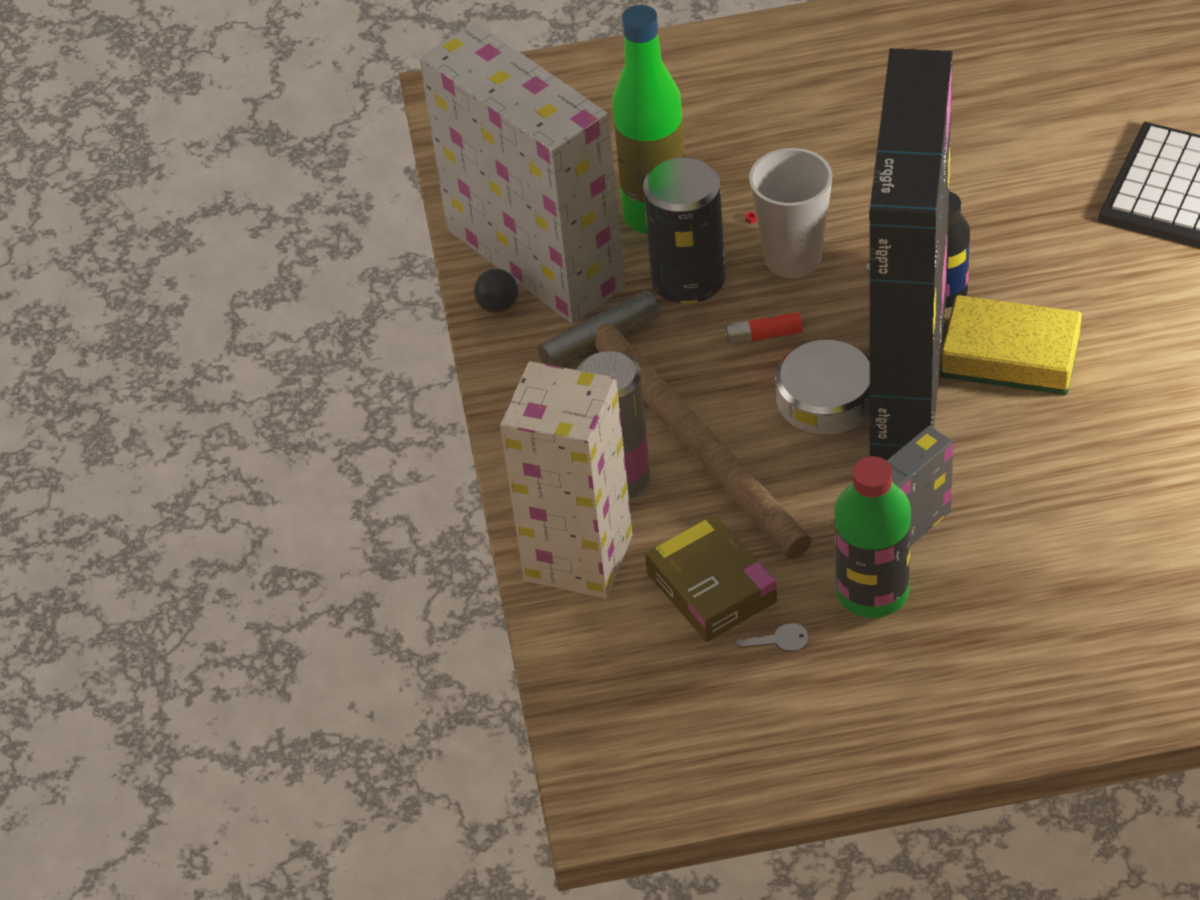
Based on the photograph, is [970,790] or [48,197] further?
[48,197]

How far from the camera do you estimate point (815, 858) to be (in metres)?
2.864

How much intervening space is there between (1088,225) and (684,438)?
1.443 ft

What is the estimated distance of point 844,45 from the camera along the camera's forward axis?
2650mm

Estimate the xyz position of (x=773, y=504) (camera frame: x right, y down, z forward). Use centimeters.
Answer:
(14.1, 4.4, 225.1)

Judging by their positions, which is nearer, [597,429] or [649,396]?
[597,429]

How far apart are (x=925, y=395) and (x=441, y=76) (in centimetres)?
50.0

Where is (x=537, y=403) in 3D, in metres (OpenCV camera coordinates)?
(-0.048, -0.036, 2.115)

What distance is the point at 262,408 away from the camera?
10.952ft

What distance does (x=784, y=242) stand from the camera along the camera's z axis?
7.915 feet

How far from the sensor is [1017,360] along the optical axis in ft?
7.626

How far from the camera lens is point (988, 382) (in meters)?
2.349

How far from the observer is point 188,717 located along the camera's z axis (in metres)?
3.043

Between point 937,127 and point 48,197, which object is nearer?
point 937,127

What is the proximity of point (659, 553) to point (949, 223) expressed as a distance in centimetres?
39.3

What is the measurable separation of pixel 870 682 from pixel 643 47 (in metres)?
0.586

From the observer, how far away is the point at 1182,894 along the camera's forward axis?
2804 mm

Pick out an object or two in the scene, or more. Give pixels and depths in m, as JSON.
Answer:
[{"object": "cup", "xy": [791, 209], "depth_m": 2.374}]
